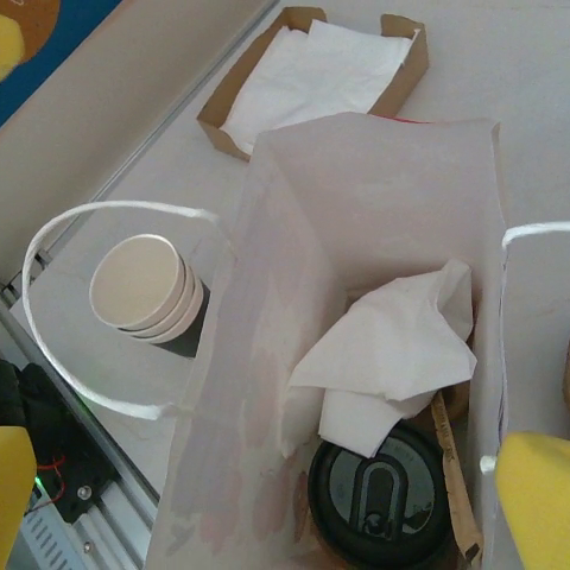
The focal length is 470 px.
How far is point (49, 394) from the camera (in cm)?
53.2
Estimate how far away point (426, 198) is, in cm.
25.5
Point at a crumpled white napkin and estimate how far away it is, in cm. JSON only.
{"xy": [393, 356], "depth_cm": 31.3}
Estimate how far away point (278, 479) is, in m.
0.284
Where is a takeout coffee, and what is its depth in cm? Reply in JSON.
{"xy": [385, 493], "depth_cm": 26.6}
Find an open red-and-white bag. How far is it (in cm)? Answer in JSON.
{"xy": [355, 202], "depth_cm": 27.8}
